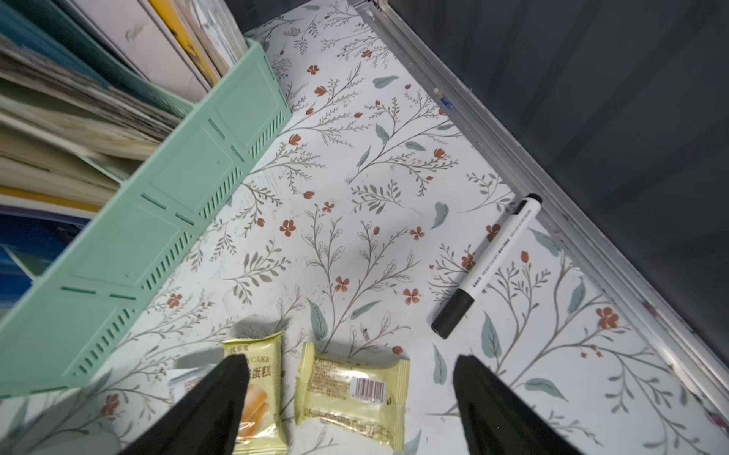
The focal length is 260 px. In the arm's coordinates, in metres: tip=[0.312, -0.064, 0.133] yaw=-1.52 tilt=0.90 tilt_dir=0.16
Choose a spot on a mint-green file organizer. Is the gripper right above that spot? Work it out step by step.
Mint-green file organizer: pixel (158, 220)
Spot straight below the gripper: (374, 358)
Error right in the image ≈ -0.187 m
Error up in the image ≈ 0.101 m
Image right, in the arm's axes = (cos(yaw), sin(yaw)) = (cos(-1.52), sin(-1.52)) = (0.051, -0.999)
Image up, in the arm's axes = (-sin(yaw), cos(yaw)) = (0.999, 0.051)
Move = error right × image right + error up × image up = -0.187 × (0.051, -0.999) + 0.101 × (0.999, 0.051) = (0.091, 0.192) m
Target = tip + move = (0.312, -0.064) + (0.091, 0.192) = (0.403, 0.128) m
Length of the move = √(0.091² + 0.192²) = 0.212 m
Lined up (within 0.02 m)? 0.212 ≥ 0.02, so no
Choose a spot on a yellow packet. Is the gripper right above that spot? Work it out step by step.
Yellow packet: pixel (352, 387)
Spot straight below the gripper: (374, 358)
Error right in the image ≈ -0.018 m
Error up in the image ≈ -0.020 m
Image right, in the arm's axes = (cos(yaw), sin(yaw)) = (cos(-1.52), sin(-1.52)) = (0.051, -0.999)
Image up, in the arm's axes = (-sin(yaw), cos(yaw)) = (0.999, 0.051)
Move = error right × image right + error up × image up = -0.018 × (0.051, -0.999) + (-0.020) × (0.999, 0.051) = (-0.021, 0.017) m
Target = tip + move = (0.312, -0.064) + (-0.021, 0.017) = (0.291, -0.047) m
Length of the move = √((-0.021)² + 0.017²) = 0.027 m
Lined up (within 0.02 m)? 0.027 ≥ 0.02, so no
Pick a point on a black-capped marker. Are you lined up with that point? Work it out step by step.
Black-capped marker: pixel (488, 268)
Spot straight below the gripper: (374, 358)
Error right in the image ≈ 0.096 m
Error up in the image ≈ 0.064 m
Image right, in the arm's axes = (cos(yaw), sin(yaw)) = (cos(-1.52), sin(-1.52)) = (0.051, -0.999)
Image up, in the arm's axes = (-sin(yaw), cos(yaw)) = (0.999, 0.051)
Move = error right × image right + error up × image up = 0.096 × (0.051, -0.999) + 0.064 × (0.999, 0.051) = (0.069, -0.093) m
Target = tip + move = (0.312, -0.064) + (0.069, -0.093) = (0.381, -0.157) m
Length of the move = √(0.069² + (-0.093)²) = 0.116 m
Lined up (within 0.02 m)? 0.116 ≥ 0.02, so no
